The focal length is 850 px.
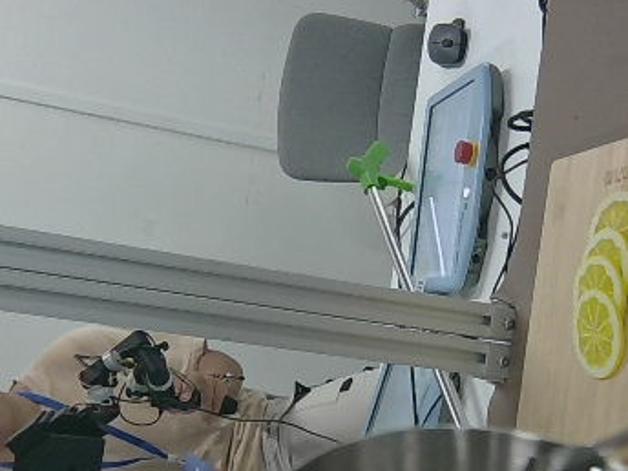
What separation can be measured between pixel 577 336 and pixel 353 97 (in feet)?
5.33

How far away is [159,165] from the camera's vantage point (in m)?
2.62

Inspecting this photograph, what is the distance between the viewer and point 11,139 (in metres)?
2.54

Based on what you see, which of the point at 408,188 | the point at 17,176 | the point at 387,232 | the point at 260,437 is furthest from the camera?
the point at 17,176

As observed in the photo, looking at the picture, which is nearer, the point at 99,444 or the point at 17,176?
the point at 99,444

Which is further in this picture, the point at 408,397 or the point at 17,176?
the point at 17,176

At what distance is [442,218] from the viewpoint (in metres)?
1.17

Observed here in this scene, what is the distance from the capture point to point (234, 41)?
8.891ft

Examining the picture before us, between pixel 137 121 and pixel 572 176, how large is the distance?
2124mm

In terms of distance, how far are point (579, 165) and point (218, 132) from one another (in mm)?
2110

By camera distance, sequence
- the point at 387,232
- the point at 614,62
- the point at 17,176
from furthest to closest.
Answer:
the point at 17,176
the point at 387,232
the point at 614,62

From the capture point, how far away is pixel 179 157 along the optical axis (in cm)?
263.5

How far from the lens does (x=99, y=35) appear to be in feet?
8.59

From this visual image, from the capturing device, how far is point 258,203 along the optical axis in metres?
2.67

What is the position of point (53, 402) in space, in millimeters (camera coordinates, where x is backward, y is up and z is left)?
(-1705, -332, 514)

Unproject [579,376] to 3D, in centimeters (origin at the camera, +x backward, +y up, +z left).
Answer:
(-57.1, -9.8, -18.4)

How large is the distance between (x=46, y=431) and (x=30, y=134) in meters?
1.50

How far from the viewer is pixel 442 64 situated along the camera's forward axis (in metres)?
1.32

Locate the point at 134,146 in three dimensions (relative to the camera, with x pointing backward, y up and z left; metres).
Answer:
(-2.607, 0.259, 0.530)

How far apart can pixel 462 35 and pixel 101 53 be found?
1.60 meters

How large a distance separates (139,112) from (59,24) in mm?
330

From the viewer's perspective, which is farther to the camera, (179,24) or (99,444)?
(179,24)

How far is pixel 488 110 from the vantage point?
1075 mm
